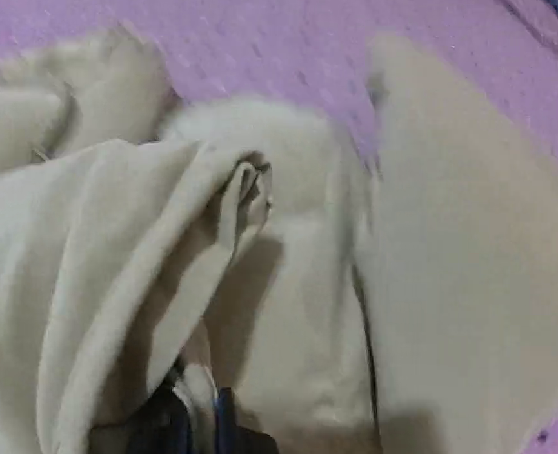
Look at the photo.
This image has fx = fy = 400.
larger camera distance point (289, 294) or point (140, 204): Point (289, 294)
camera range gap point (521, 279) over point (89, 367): 2.0 inches
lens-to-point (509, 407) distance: 5.4 inches
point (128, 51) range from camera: 11.0 inches
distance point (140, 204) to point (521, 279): 5.9 inches
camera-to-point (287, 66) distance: 14.7 inches
